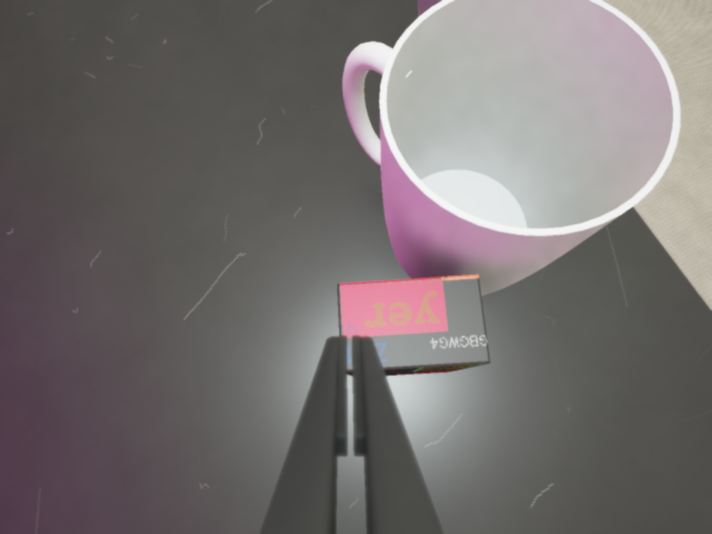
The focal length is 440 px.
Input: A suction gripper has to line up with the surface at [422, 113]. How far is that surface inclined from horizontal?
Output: 88 degrees
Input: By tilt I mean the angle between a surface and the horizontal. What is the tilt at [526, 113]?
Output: 88 degrees
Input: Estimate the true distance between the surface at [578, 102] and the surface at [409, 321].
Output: 12 centimetres
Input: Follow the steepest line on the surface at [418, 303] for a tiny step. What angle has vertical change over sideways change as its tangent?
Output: 0 degrees
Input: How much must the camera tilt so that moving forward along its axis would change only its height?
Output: 16 degrees
